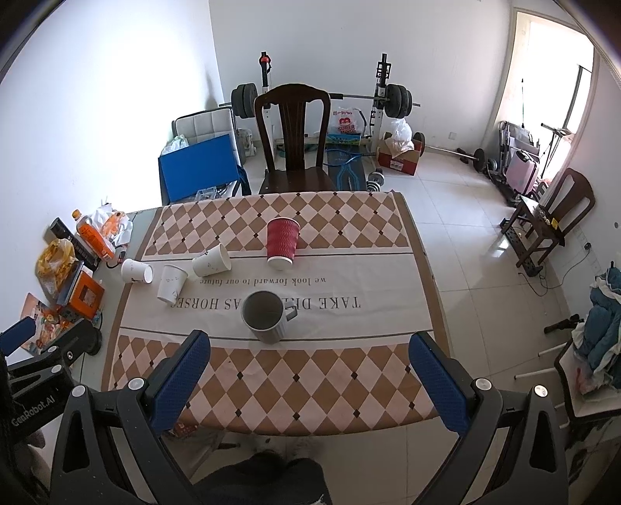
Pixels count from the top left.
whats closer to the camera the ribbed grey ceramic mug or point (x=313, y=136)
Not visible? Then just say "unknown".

the ribbed grey ceramic mug

